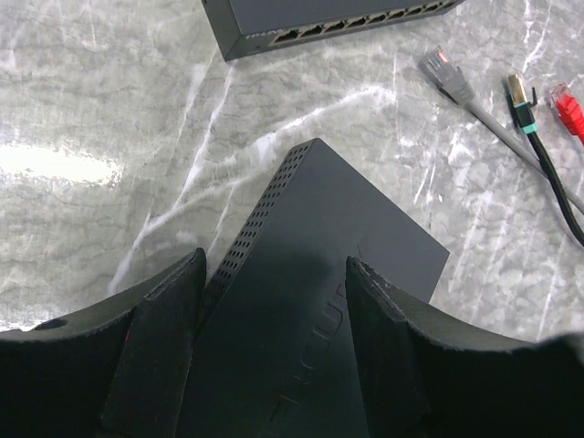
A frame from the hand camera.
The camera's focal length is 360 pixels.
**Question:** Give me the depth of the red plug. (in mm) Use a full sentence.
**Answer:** The distance from the camera to the red plug comes out to 271 mm.

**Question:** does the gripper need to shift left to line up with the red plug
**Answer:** no

